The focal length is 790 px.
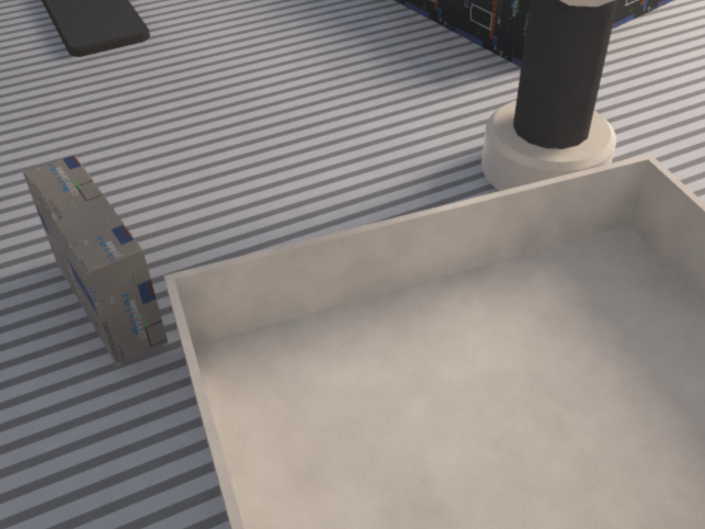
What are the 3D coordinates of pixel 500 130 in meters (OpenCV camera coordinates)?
(0.093, -0.085, 0.494)

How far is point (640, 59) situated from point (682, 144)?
117 mm

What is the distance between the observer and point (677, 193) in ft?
1.39

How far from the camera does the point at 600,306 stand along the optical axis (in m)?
0.43

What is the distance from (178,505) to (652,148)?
1.268 feet

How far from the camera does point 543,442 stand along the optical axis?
14.33 inches

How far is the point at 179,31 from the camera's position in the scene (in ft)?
2.21

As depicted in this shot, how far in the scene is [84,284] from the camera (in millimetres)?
377

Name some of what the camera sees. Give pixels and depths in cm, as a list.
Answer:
- box [98, 258]: 36.6 cm
- phone [92, 14]: 68.0 cm

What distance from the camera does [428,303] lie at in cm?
43.0

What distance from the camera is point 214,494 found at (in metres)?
0.35

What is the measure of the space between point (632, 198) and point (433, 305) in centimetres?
13.7

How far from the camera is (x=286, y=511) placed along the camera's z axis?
1.120 ft

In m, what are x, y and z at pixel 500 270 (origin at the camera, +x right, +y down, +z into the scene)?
(0.084, 0.003, 0.447)

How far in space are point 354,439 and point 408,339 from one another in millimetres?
67
